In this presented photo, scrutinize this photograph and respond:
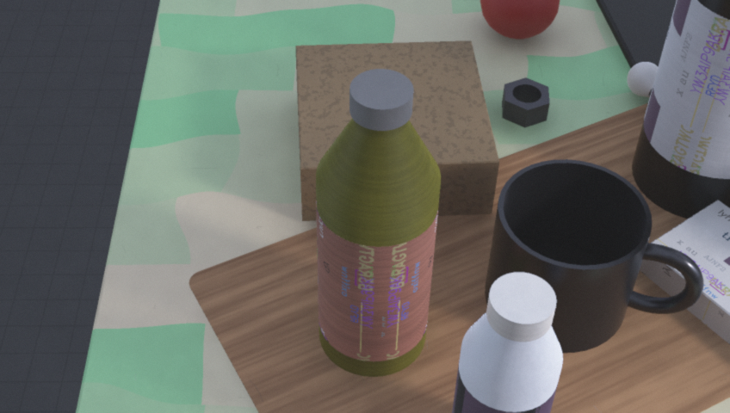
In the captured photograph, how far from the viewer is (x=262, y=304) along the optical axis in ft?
2.100

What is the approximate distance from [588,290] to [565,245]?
0.321 ft

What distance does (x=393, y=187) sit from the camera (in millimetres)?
506

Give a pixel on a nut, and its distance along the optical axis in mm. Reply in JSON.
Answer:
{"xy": [525, 102], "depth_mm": 753}

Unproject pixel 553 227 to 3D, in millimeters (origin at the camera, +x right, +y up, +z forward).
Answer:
(119, -13, 663)

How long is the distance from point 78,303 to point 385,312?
1.305m

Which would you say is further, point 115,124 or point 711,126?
point 115,124

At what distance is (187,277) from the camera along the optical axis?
65.5 centimetres

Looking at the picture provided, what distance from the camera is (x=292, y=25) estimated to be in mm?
841

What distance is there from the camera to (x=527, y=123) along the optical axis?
0.757 metres

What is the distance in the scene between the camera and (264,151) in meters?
0.737

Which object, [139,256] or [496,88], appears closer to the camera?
[139,256]

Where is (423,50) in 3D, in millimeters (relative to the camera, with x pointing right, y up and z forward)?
(42, 110, 740)

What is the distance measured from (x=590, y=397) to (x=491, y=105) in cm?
25.9

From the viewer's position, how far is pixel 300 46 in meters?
0.740

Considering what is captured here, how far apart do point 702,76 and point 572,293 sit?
0.158 metres

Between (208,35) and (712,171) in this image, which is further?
(208,35)

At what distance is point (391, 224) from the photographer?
20.23 inches
